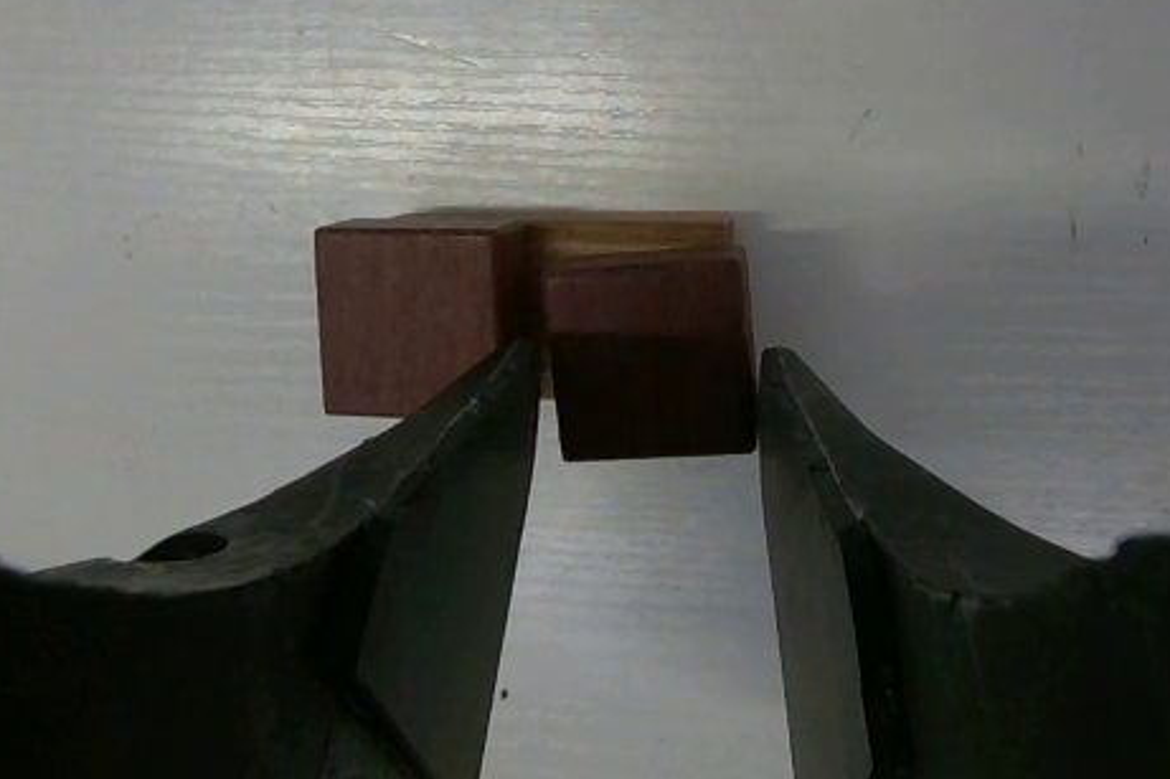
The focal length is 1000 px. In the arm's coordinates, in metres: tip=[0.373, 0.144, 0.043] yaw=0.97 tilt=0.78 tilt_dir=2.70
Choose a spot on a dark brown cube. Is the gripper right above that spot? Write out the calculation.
Dark brown cube: pixel (650, 346)
Spot straight below the gripper: (643, 371)
Gap right in the image ≈ 0.002 m
Gap up in the image ≈ 0.005 m
Image right, in the arm's axes = (cos(yaw), sin(yaw)) = (cos(0.97), sin(0.97)) = (0.565, 0.825)
Image up, in the arm's axes = (-sin(yaw), cos(yaw)) = (-0.825, 0.565)
Move = gap right × image right + gap up × image up = 0.002 × (0.565, 0.825) + 0.005 × (-0.825, 0.565) = (-0.003, 0.004) m
Target = tip + move = (0.373, 0.144) + (-0.003, 0.004) = (0.370, 0.148) m
Length of the move = √((-0.003)² + 0.004²) = 0.005 m
Lined up (within 0.02 m)? 0.005 < 0.02, so yes
